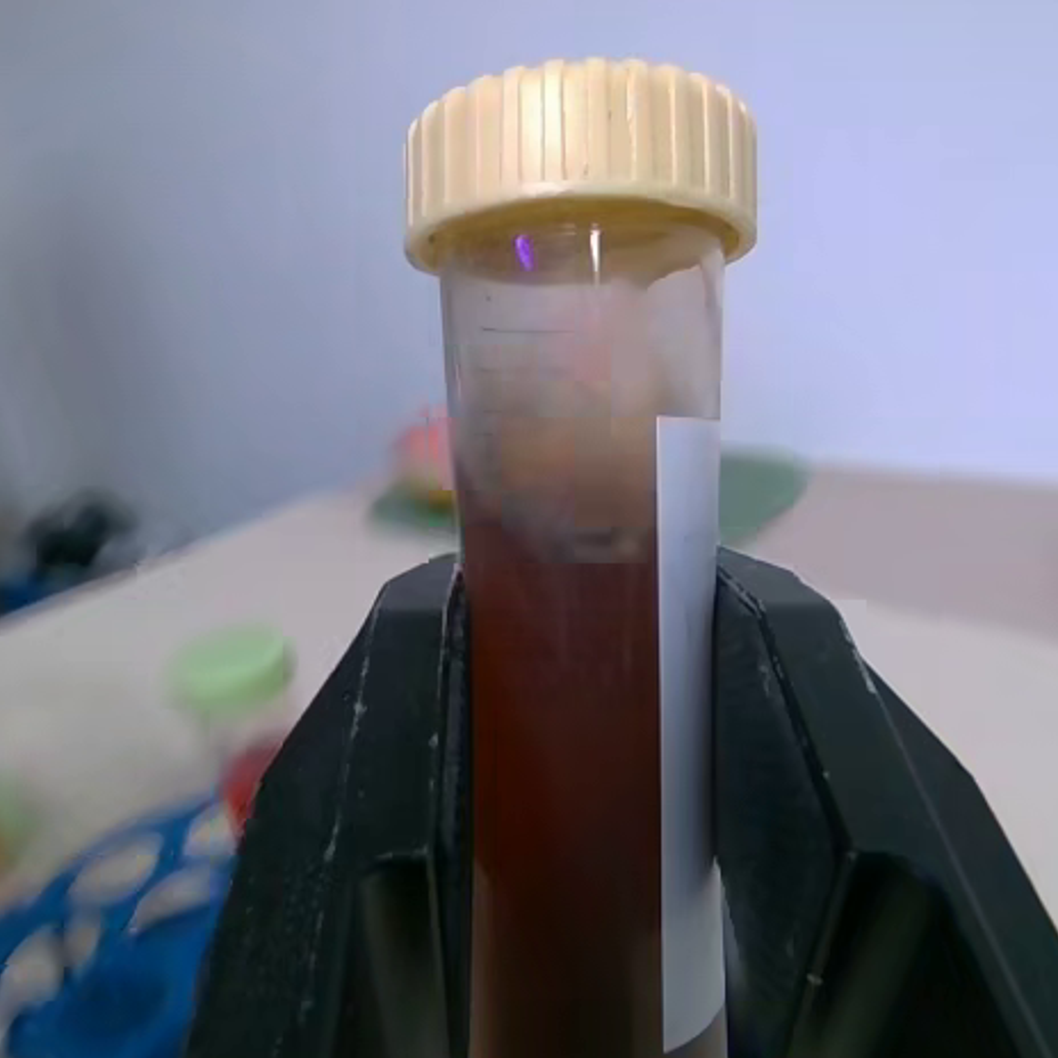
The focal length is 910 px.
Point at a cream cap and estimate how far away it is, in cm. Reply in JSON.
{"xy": [584, 128], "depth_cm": 7.0}
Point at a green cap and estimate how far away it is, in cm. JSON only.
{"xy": [231, 673], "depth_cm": 25.6}
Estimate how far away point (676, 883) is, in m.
0.08
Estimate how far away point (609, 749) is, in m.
0.08
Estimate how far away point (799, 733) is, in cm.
6.5
